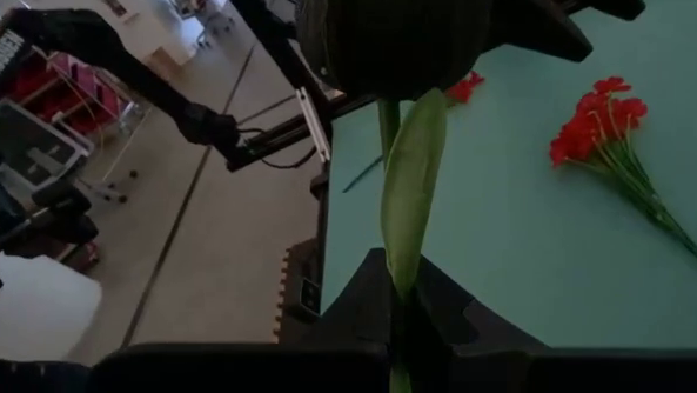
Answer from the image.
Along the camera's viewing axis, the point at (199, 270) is 229 cm out.
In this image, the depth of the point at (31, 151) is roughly 312 cm.
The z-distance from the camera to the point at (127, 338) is 223 cm.
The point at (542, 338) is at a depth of 36 cm.
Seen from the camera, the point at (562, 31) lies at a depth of 22 cm.
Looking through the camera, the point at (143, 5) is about 476 cm away.
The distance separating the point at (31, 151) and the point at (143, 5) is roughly 259 cm.
